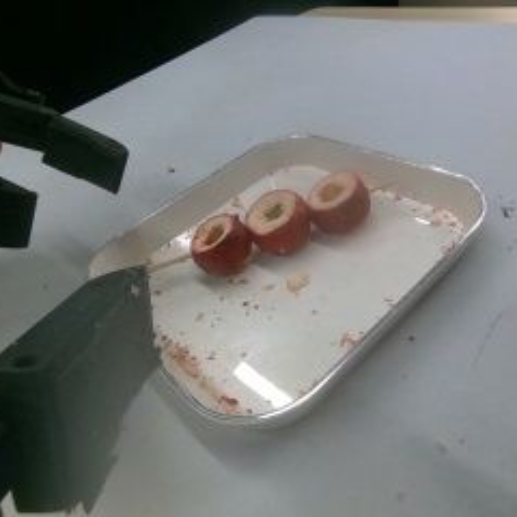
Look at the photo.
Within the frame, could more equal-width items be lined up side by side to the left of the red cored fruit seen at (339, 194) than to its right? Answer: yes
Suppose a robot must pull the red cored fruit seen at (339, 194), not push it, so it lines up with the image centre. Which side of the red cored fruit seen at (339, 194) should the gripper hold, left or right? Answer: left
